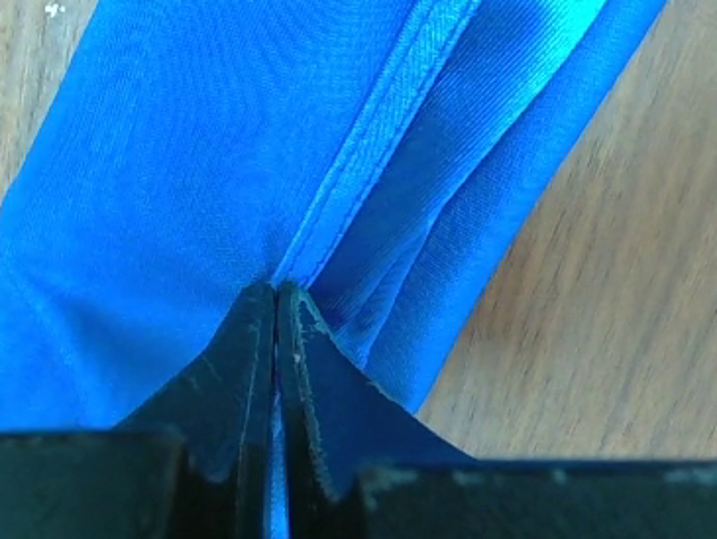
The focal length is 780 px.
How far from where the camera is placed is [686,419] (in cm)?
16.0

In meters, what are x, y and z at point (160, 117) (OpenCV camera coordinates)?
(-0.034, -0.026, 0.130)

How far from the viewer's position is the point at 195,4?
122mm

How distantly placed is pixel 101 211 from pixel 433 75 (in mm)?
64

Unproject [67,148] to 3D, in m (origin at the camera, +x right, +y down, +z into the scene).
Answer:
(-0.052, -0.022, 0.134)

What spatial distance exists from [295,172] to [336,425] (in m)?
0.060

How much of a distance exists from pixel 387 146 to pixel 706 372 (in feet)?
0.257

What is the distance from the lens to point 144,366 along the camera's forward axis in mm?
146

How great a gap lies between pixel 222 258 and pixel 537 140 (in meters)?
0.058

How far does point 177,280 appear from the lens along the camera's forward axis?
0.465 ft

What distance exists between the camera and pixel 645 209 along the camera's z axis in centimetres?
14.4

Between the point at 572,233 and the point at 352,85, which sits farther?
the point at 572,233

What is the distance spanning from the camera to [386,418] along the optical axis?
0.288ft

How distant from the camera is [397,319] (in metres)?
0.144

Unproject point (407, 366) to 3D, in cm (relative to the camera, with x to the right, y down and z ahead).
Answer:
(0.9, 1.8, 14.8)

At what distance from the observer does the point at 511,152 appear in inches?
5.13

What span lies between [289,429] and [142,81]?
0.238 feet

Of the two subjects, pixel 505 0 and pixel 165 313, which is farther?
pixel 165 313

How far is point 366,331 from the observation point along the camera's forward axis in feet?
0.474

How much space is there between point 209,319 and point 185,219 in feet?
0.066
